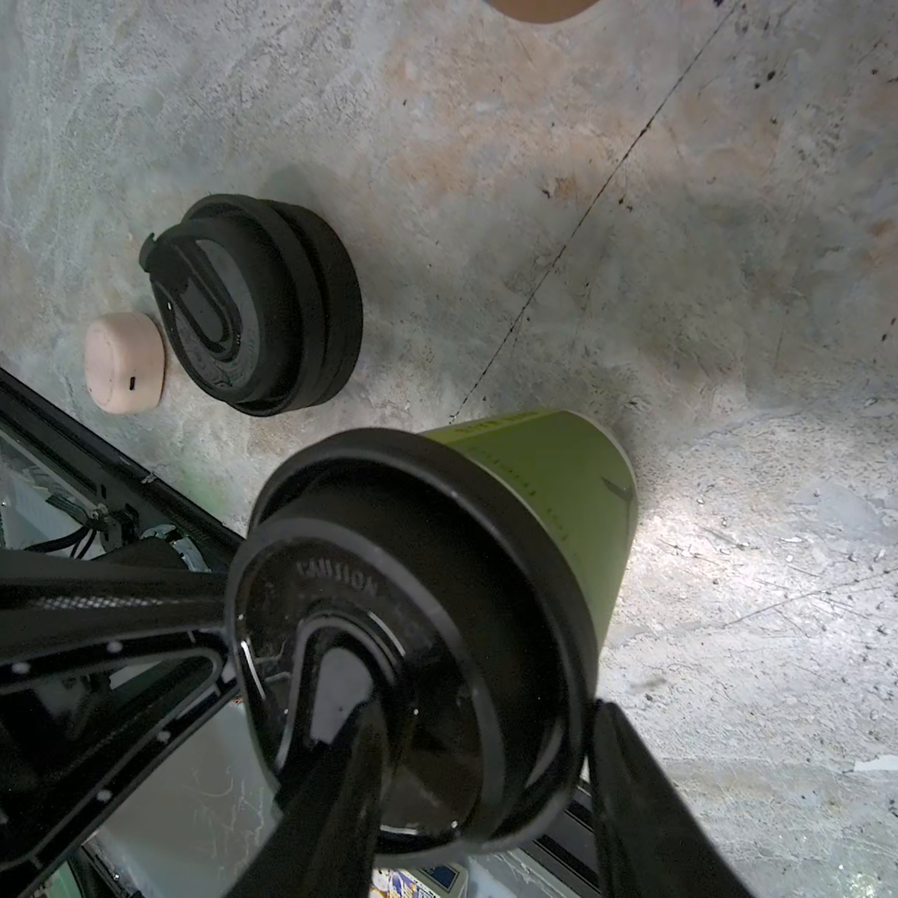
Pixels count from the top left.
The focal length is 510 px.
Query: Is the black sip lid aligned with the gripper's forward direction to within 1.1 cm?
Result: No
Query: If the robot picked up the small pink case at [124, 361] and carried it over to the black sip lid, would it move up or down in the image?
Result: Down
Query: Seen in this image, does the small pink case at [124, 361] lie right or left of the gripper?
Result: Left
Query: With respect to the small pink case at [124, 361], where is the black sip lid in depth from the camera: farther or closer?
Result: Closer
